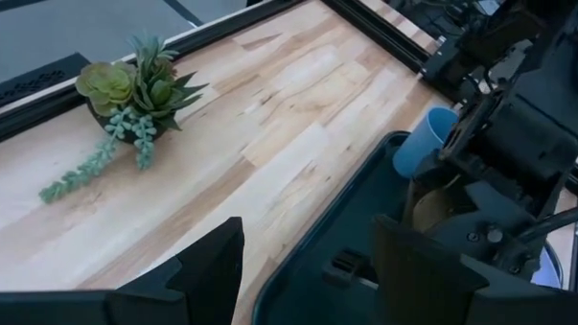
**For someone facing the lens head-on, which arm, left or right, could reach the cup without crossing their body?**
Left.

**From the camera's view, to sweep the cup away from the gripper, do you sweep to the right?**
Yes.

